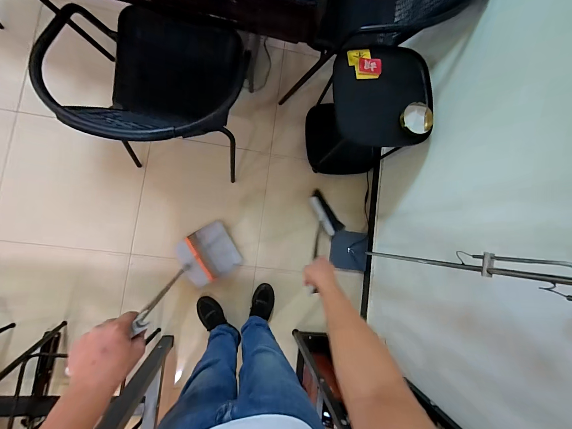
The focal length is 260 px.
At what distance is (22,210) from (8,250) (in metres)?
0.197

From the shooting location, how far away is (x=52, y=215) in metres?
1.257

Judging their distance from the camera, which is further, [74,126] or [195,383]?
[195,383]

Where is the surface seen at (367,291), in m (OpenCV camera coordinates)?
(0.433, 0.406, 1.372)

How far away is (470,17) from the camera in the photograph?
0.954 meters

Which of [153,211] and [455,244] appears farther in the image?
[153,211]

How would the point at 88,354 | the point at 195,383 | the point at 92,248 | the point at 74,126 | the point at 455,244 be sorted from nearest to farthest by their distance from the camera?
the point at 88,354, the point at 74,126, the point at 195,383, the point at 455,244, the point at 92,248

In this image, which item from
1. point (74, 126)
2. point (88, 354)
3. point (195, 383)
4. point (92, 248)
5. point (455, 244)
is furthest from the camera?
point (92, 248)

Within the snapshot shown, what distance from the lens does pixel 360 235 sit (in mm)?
1406

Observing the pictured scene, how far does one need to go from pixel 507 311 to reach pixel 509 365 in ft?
0.432

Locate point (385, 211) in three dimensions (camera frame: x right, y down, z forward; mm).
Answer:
(512, -17, 1328)

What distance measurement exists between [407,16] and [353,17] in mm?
327

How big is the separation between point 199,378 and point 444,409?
0.753 meters

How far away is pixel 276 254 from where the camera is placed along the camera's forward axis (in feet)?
4.609

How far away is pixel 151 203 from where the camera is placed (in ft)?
4.362

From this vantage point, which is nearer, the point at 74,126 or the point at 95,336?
the point at 95,336

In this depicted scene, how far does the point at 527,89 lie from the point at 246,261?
1.232m

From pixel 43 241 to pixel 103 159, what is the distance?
0.495 metres

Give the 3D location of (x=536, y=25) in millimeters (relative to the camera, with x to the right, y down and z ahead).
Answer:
(664, -500, 685)

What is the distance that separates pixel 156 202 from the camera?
1.345 meters

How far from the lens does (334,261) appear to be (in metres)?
1.398

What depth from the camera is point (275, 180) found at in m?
1.409

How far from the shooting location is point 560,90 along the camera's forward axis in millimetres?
626
